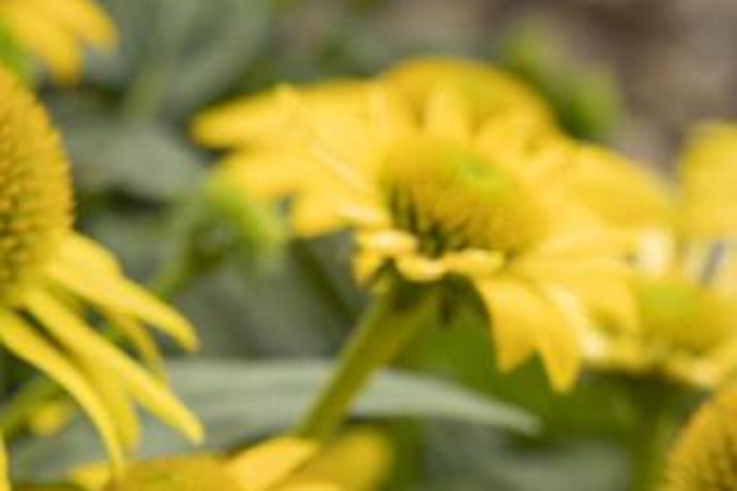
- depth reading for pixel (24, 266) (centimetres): 45.9
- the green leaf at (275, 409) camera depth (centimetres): 49.6
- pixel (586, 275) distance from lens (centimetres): 47.3
